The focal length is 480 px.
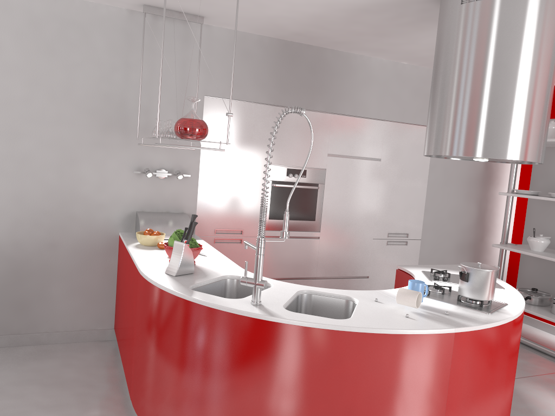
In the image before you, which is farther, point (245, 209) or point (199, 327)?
point (245, 209)

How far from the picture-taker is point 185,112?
391cm

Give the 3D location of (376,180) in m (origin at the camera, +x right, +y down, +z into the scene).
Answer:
(0.98, -0.27, 4.72)

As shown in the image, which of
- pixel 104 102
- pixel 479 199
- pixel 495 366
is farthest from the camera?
pixel 479 199

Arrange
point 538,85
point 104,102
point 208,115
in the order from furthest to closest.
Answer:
point 208,115
point 104,102
point 538,85

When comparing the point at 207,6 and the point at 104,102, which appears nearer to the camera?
the point at 207,6

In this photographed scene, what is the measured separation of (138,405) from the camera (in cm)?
262

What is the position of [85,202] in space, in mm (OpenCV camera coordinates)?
(-1474, -40, 3699)

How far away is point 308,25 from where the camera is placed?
3.69 m

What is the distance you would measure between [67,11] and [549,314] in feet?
15.2

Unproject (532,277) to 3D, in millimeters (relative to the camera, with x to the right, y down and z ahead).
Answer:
(2615, 714, 4929)

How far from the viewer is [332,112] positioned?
444 centimetres

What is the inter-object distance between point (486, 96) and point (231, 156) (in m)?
2.20

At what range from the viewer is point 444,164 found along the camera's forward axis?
5.02 metres

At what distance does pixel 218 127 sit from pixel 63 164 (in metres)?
1.24

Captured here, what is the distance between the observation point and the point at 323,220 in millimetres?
4537

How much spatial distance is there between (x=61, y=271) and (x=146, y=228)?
0.75 meters

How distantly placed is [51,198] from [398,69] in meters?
3.31

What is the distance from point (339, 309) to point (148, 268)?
1.09 meters

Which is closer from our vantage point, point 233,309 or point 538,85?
point 233,309

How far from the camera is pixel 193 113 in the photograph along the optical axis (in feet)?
9.80

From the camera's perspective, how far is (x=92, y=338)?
3.82 m

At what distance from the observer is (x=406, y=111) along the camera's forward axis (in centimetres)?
476
